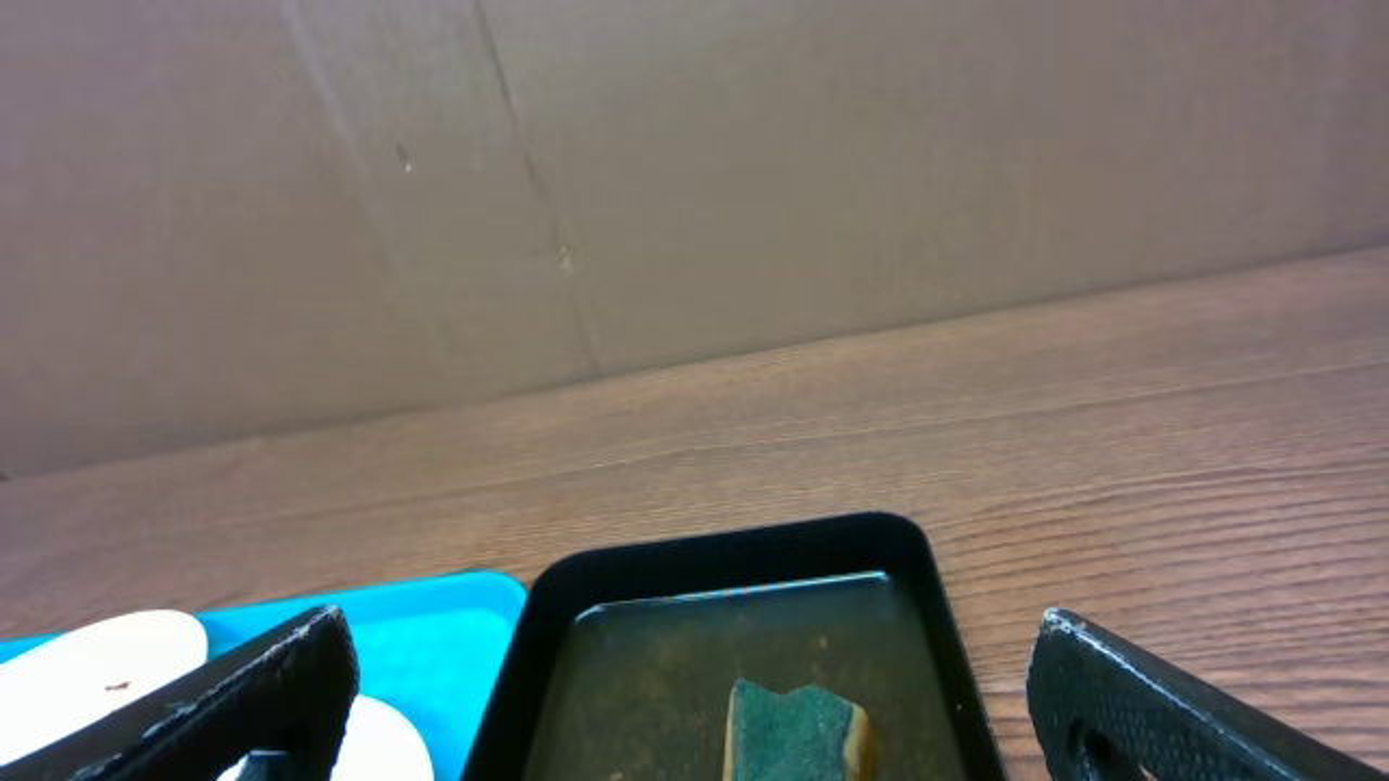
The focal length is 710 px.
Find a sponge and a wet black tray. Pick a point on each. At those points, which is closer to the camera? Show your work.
Sponge: at (797, 734), depth ≈ 24.9 cm
Wet black tray: at (788, 606), depth ≈ 34.3 cm
Depths: 24.9 < 34.3
Closer: sponge
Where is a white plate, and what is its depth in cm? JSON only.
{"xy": [113, 660], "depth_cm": 41.2}
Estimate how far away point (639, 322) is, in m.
0.617
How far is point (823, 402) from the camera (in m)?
0.525
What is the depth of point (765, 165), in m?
0.545
